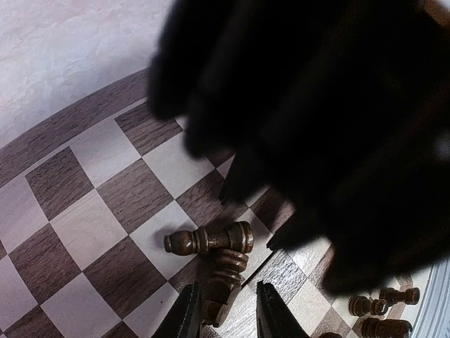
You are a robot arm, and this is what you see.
In the end effector frame, what up/down move lines me up with the pawn @ (361, 305) (inches)? 2.1 inches down in the wrist view.
For this image, determine the depth of the pawn @ (361, 305). [inches] Roughly 5.3 inches.
With respect to the gripper, is the pawn @ (361, 305) located on the left or on the right? Looks like right.
